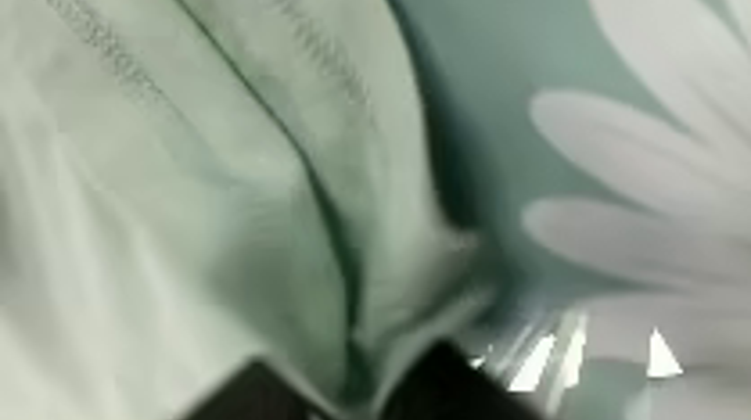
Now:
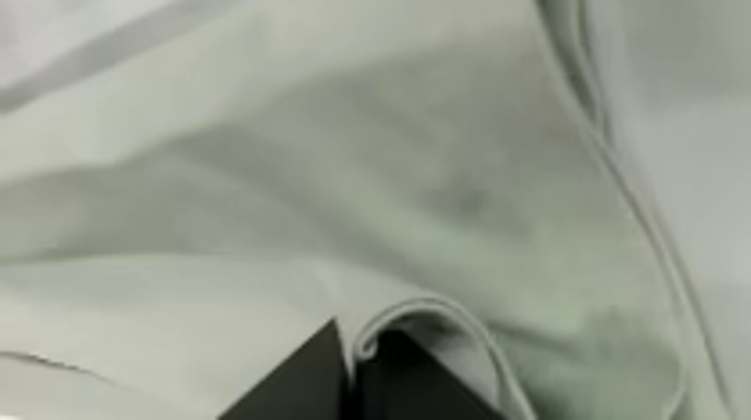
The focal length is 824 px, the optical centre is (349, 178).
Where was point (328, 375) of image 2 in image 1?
on the gripper
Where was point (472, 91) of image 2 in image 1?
out of view
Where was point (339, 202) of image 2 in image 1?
out of view
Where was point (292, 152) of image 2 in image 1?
out of view
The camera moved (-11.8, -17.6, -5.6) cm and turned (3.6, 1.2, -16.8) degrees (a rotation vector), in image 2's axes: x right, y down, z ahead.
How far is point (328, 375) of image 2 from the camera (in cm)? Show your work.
In image 1: it moves with the camera, so can't triangulate
Depth ≈ 15.6 cm
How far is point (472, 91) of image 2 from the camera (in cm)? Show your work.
In image 1: out of view, so can't triangulate
Depth ≈ 20.7 cm
